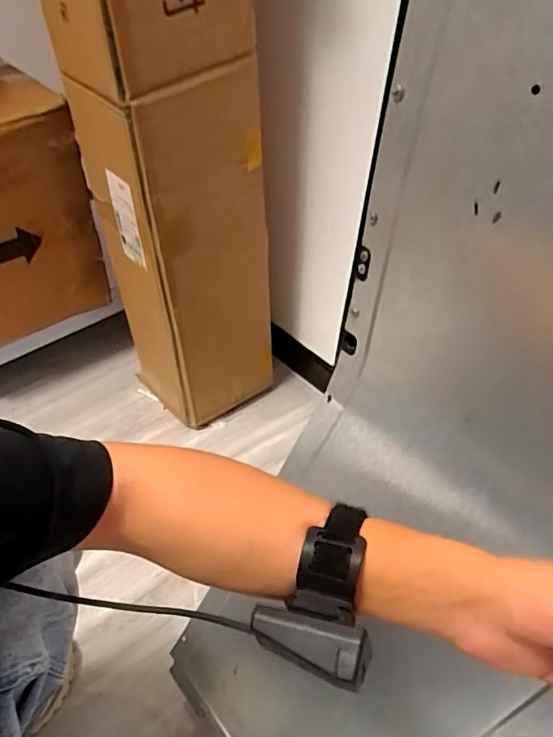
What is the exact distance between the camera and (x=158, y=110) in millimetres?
668

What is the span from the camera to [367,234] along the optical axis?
1.311 ft

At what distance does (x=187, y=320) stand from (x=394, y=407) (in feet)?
1.910

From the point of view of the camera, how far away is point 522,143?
297mm

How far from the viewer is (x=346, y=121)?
3.020 ft

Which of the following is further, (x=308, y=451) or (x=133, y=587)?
(x=133, y=587)

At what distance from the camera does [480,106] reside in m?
0.308

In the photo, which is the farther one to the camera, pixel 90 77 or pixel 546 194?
pixel 90 77

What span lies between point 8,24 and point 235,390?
68.0 cm

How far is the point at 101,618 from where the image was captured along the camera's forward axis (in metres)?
0.702

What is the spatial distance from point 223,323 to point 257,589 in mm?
696

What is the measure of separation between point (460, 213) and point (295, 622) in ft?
0.837

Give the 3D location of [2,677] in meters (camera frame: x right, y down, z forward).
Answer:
(-0.200, 0.224, 0.320)

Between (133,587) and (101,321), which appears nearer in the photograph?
(133,587)

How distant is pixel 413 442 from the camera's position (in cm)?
43.6

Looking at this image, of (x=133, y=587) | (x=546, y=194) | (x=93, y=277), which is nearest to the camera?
(x=546, y=194)

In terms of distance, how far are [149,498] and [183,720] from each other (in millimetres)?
507

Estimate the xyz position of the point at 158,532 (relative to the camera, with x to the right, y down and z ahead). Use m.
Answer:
(-0.074, 0.103, 0.302)

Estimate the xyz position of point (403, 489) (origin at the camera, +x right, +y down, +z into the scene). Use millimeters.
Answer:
(106, 108, 447)

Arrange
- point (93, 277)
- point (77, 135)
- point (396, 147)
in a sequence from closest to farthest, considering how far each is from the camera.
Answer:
point (396, 147), point (77, 135), point (93, 277)

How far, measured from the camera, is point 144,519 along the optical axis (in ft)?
0.987

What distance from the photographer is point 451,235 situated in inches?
13.85

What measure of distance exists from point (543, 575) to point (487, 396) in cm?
14.5
